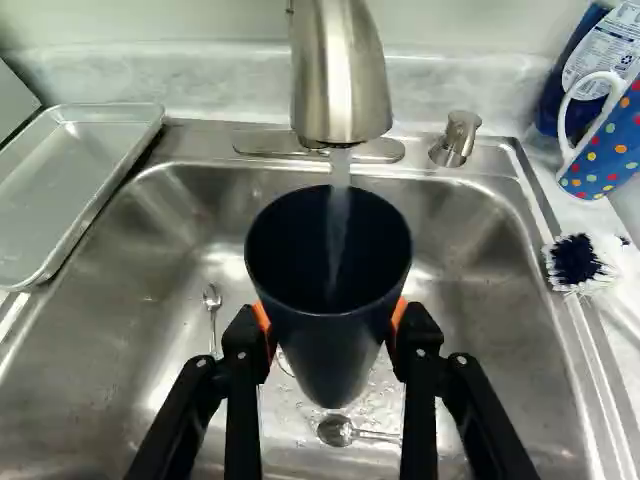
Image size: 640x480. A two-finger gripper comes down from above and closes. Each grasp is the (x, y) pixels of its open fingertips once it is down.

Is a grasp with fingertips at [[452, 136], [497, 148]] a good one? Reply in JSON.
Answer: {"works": false, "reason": "finger_hits_object"}

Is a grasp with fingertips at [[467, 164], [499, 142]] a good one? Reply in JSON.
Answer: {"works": false, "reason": "misses"}

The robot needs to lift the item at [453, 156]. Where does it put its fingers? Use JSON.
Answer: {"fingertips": [[435, 130], [481, 147]]}

